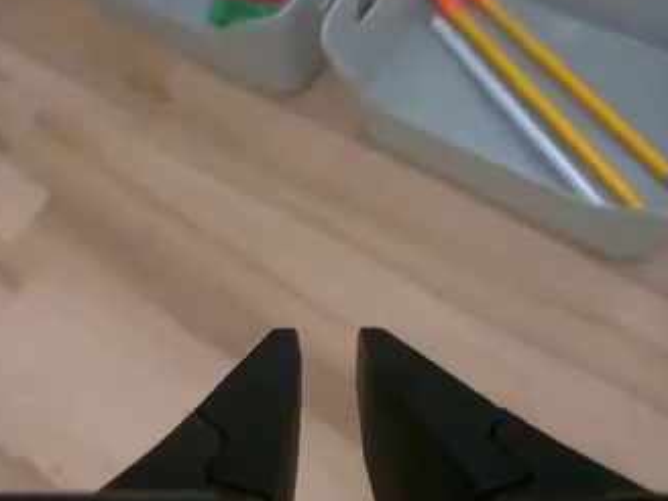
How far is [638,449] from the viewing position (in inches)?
12.52

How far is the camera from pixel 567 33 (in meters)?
0.392

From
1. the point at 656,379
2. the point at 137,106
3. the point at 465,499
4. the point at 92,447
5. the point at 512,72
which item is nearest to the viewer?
the point at 465,499

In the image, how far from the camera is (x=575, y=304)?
344 millimetres

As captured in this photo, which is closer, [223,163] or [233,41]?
[233,41]

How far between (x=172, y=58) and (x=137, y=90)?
32 millimetres

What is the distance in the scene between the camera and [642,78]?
0.375 m

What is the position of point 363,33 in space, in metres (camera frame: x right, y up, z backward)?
(0.015, 0.119, -0.362)

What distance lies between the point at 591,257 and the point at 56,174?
32.1cm

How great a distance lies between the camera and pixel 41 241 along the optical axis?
1.303 ft

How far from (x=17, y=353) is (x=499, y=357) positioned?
0.889 feet

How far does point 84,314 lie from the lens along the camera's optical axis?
377 mm

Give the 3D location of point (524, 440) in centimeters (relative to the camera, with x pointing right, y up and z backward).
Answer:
(1.9, -2.0, -7.1)

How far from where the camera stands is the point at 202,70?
1.389 feet

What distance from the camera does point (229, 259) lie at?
37.6 centimetres

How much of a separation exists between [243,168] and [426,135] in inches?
4.72

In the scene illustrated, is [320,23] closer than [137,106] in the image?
Yes
